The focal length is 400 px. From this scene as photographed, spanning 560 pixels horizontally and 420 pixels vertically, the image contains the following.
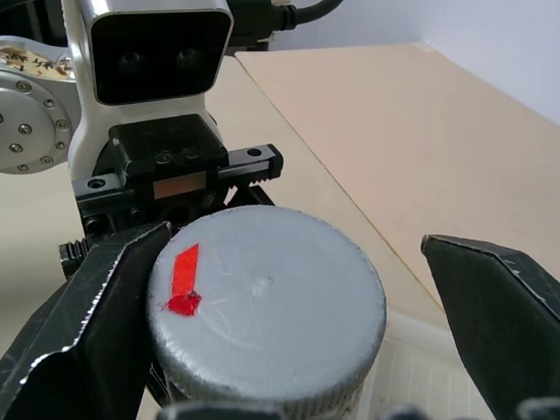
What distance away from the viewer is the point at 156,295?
74 mm

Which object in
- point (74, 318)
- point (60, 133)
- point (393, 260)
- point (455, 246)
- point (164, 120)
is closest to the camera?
point (74, 318)

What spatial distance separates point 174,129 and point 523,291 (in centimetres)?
11.6

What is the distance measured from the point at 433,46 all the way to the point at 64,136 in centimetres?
76.7

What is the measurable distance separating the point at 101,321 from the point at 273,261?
0.110ft

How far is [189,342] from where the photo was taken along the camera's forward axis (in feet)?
0.221

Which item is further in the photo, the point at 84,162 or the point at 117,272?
the point at 84,162

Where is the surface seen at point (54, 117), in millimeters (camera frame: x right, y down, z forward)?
(-108, -44, 189)

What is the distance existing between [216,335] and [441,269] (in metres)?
0.054

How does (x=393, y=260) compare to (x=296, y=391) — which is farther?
(x=393, y=260)

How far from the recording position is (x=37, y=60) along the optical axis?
184 millimetres

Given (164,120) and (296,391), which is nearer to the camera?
(296,391)

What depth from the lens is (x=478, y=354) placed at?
0.079 metres

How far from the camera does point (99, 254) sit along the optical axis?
0.075 m

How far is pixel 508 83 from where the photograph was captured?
67.3 centimetres

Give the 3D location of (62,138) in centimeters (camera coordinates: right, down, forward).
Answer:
(-10.8, -3.6, 19.7)

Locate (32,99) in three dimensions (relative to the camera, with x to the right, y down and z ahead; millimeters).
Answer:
(-113, -51, 179)

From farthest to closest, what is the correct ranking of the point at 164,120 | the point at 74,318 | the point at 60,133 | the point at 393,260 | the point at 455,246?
the point at 393,260, the point at 60,133, the point at 164,120, the point at 455,246, the point at 74,318

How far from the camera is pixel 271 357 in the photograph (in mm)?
67

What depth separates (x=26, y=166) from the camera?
20.5cm

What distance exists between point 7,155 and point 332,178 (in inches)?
12.46

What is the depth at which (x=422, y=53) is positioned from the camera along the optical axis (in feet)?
2.630

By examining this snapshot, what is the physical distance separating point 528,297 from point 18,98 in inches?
8.01
